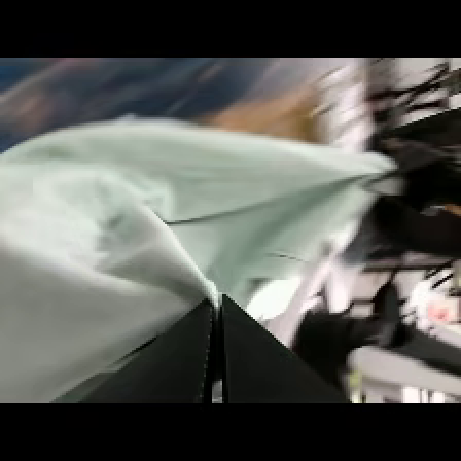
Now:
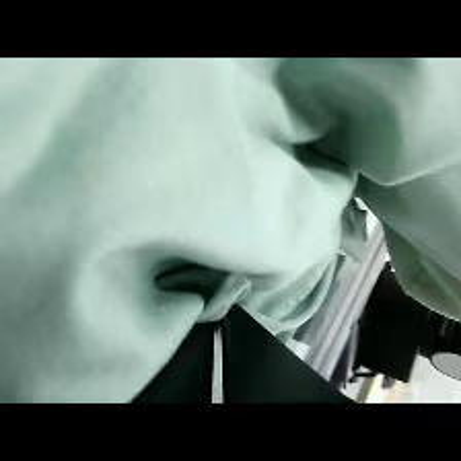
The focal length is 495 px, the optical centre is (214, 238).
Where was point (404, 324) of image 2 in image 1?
[332, 339]
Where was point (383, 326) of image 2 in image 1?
[319, 346]
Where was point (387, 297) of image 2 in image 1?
[316, 323]
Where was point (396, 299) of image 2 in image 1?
[322, 322]
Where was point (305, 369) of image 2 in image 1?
on the gripper
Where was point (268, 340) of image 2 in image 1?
on the gripper
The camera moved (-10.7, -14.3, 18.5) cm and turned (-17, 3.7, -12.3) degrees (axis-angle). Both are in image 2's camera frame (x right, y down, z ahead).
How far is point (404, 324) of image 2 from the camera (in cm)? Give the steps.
Same point in image 1: (332, 339)
Lens distortion: small
With the camera's turn undone = (332, 339) rotated by (17, -3.7, 12.3) degrees = (289, 210)
Disparity in x = 289 - 404 = -115 px
Pixels from centre = 289 - 214 = 75 px
Depth = (focal length × move right - pixels from centre × move ahead) / disparity = (495 × (-10.7) - 75 × 18.5) / (-115) = (-5296.5 - 1387.5) / (-115) = -6684 / (-115) = 58.1 cm
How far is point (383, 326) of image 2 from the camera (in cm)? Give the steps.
Same point in image 1: (319, 346)
Lens distortion: small
With the camera's turn undone = (319, 346) rotated by (17, -3.7, 12.3) degrees = (275, 214)
Disparity in y = 214 - 326 = -112 px
Pixels from centre = 214 - 238 = -24 px
Depth = (focal length × move down - pixels from centre × move ahead) / disparity = (495 × (-14.3) - (-24) × 18.5) / (-112) = (-7078.5 - (-444)) / (-112) = -6634.5 / (-112) = 59.2 cm
